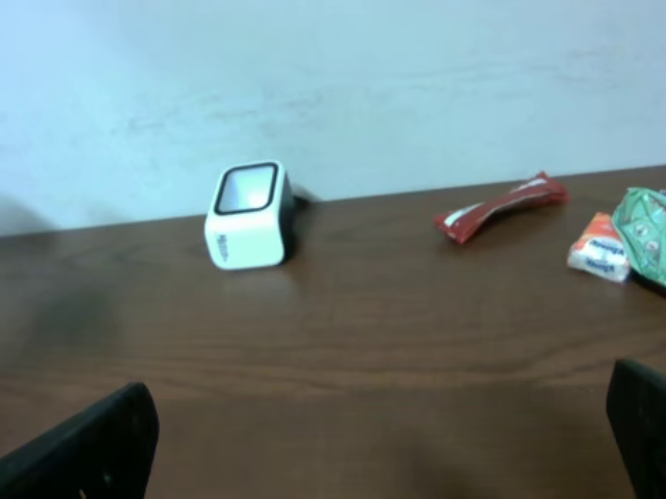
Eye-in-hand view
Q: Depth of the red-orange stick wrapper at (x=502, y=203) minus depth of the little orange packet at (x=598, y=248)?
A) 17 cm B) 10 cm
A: B) 10 cm
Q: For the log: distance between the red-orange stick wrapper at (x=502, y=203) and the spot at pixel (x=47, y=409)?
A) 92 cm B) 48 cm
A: B) 48 cm
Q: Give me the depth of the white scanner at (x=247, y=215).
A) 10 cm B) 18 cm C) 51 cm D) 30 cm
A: C) 51 cm
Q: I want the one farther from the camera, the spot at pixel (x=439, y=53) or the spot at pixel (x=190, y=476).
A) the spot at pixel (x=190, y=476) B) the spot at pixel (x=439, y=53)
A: B) the spot at pixel (x=439, y=53)
